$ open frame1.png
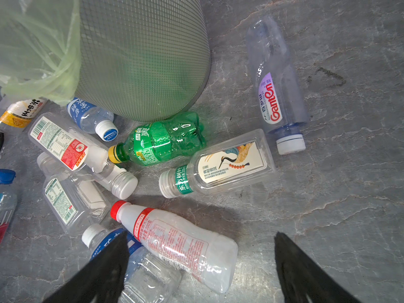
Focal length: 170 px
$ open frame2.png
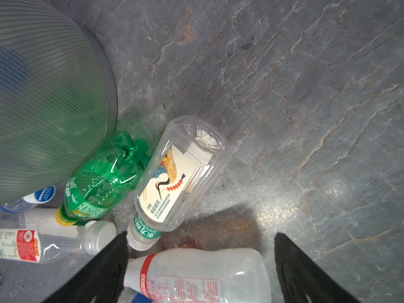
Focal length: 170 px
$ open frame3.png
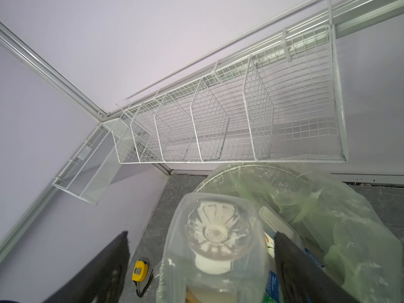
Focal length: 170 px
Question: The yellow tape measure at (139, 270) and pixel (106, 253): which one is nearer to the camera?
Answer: pixel (106, 253)

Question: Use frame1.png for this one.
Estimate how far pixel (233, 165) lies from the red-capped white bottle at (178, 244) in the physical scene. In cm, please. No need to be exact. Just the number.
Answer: 12

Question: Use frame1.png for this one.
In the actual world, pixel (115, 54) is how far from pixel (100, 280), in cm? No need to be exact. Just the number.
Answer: 16

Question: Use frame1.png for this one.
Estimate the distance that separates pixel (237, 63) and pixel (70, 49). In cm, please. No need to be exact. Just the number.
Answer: 25

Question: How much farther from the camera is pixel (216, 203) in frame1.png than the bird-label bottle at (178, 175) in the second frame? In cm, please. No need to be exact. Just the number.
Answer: 13

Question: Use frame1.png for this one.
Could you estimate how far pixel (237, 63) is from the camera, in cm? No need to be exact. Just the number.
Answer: 29

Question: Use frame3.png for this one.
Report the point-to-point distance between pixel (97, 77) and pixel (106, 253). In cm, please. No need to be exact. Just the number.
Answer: 58

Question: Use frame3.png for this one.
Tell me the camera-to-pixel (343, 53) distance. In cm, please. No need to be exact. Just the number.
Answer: 26

